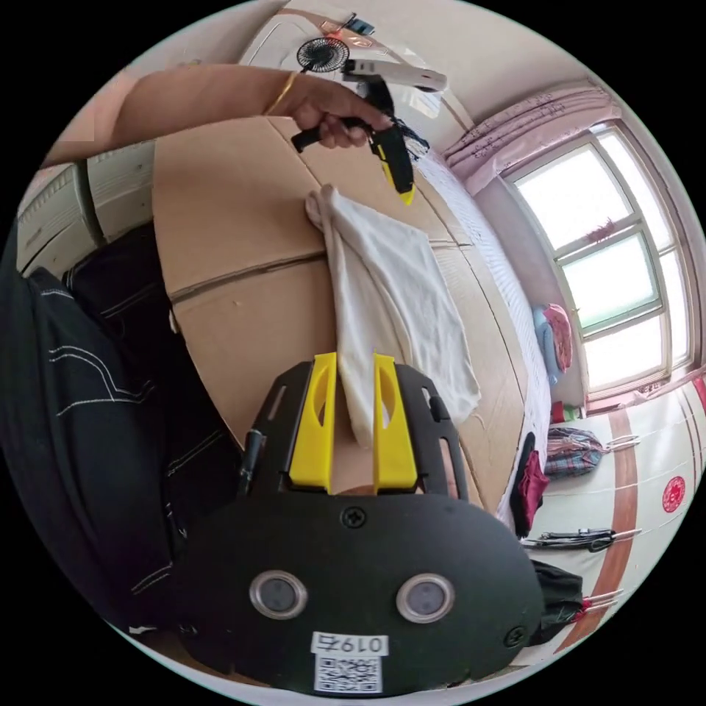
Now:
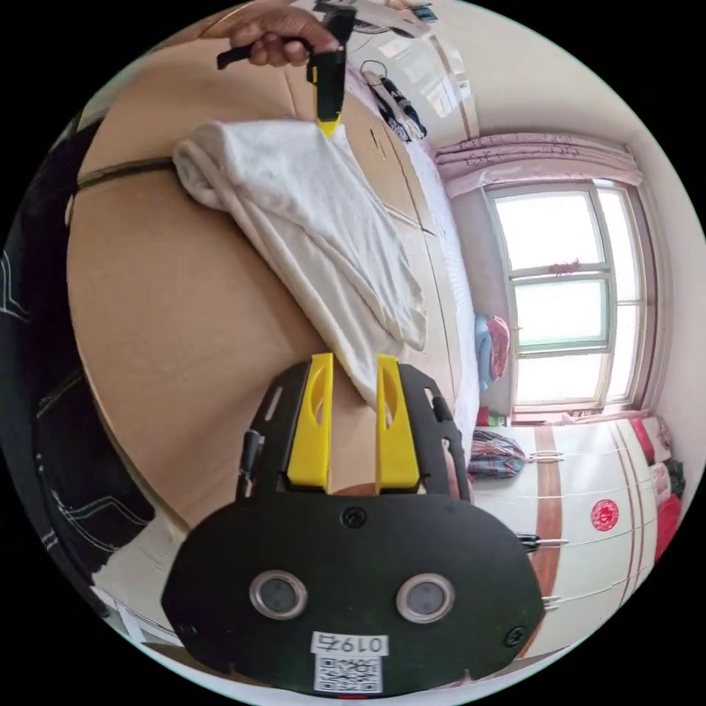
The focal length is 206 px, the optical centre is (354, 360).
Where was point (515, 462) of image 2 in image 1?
[592, 455]
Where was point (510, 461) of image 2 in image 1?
[587, 455]
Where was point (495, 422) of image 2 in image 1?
[570, 416]
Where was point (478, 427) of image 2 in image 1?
[553, 425]
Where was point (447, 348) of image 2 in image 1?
[507, 353]
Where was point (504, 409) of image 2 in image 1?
[578, 400]
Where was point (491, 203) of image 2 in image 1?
[513, 188]
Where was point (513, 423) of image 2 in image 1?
[588, 413]
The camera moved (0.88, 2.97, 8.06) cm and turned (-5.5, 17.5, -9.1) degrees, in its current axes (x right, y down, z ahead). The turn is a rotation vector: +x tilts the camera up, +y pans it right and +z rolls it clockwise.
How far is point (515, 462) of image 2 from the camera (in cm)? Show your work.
Match in image 1: (592, 455)
Lens distortion: too large to triangulate
Estimated depth ≈ 206.0 cm
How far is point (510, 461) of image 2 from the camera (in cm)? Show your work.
Match in image 1: (587, 455)
Lens distortion: too large to triangulate
Estimated depth ≈ 207.0 cm
